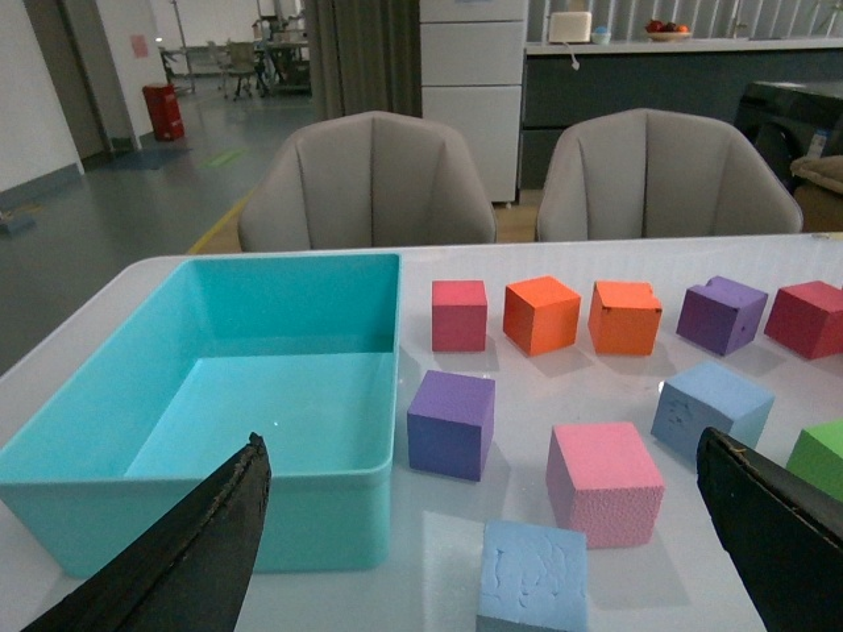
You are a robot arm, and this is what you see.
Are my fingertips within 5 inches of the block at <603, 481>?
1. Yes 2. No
2.
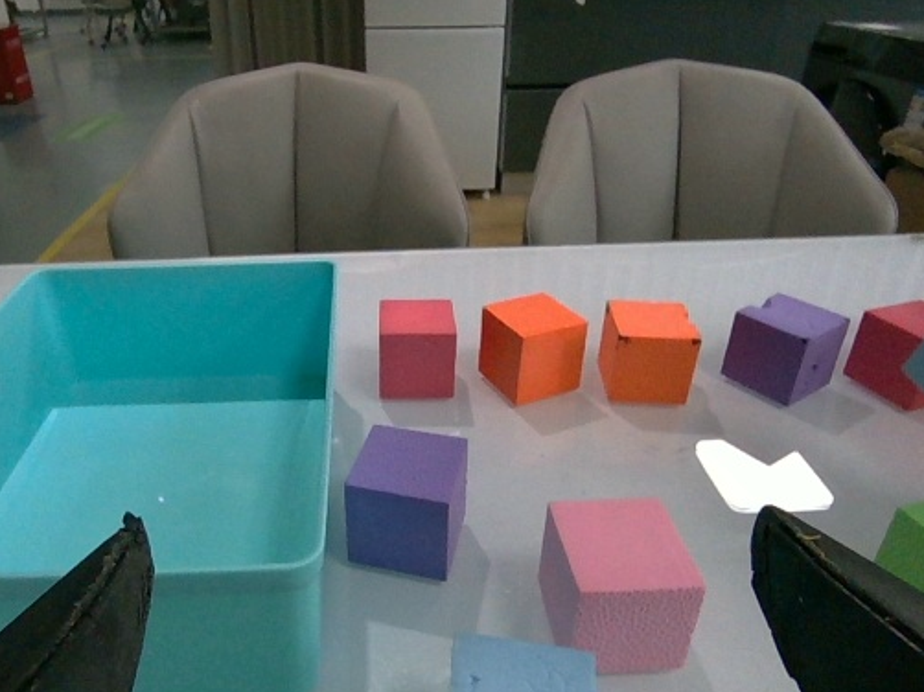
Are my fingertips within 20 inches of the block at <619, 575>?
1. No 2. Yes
2.
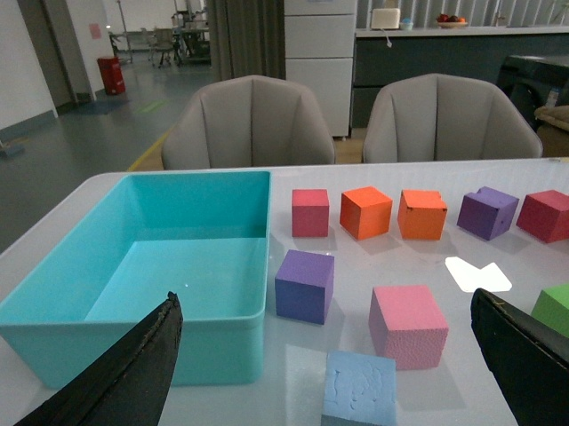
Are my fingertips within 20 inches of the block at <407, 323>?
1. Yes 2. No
1.
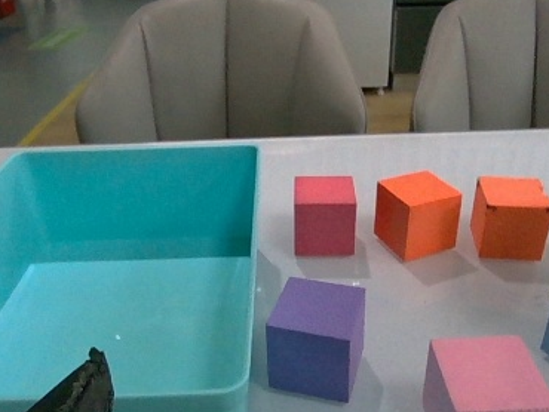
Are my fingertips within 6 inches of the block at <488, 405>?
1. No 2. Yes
1.
